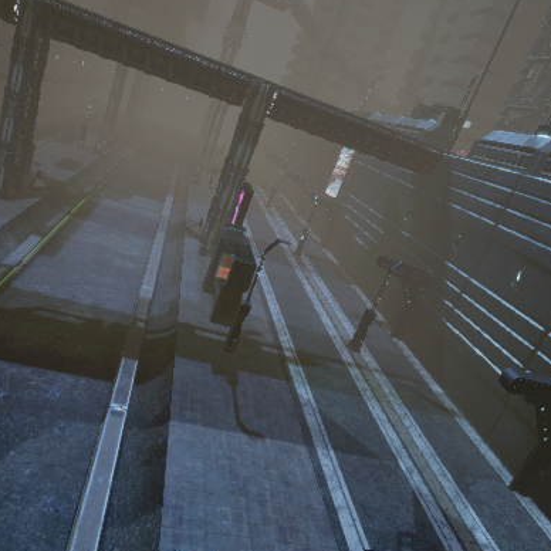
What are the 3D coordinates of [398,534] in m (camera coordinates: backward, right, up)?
(-14.46, 3.75, -7.92)

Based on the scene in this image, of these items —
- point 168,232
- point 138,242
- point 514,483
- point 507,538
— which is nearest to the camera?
point 507,538

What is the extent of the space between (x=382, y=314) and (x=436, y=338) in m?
6.76

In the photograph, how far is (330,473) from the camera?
15.8 m

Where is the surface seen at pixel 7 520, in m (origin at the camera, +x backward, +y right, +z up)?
(-11.58, -6.74, -6.13)

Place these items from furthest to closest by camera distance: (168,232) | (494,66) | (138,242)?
(494,66), (168,232), (138,242)

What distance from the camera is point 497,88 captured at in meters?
59.2

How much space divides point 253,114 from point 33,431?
23.6m

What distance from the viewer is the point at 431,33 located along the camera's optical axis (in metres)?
68.0

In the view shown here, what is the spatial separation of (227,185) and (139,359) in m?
14.0

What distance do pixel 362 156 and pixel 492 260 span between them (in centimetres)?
2238

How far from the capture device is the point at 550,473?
1842 centimetres

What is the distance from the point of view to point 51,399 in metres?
15.8

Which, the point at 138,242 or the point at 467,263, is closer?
the point at 467,263

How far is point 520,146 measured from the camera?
24590 mm

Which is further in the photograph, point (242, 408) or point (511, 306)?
point (511, 306)

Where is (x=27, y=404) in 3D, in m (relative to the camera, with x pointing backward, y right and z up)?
(-15.21, -8.29, -4.25)

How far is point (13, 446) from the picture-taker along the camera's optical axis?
13.5m

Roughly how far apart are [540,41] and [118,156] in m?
47.7

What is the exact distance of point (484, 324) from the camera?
23.3m

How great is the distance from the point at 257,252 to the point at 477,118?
1692 inches

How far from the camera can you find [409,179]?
1340 inches

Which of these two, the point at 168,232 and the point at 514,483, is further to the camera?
the point at 168,232
